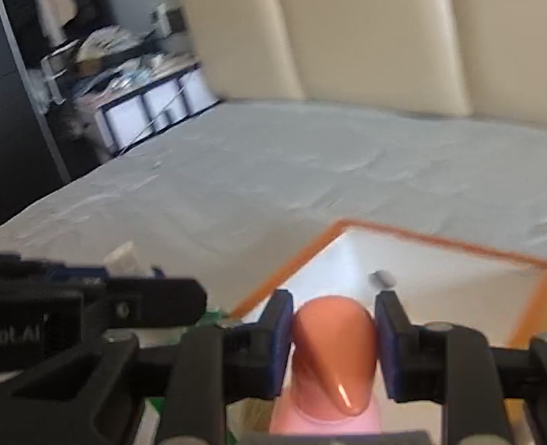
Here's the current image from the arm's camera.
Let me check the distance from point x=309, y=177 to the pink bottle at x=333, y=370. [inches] Approx. 29.7 inches
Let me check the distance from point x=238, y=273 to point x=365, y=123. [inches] Approx. 18.3 inches
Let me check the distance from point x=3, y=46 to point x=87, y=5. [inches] Approx. 16.9 inches
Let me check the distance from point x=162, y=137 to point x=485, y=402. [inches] Approx. 54.2 inches
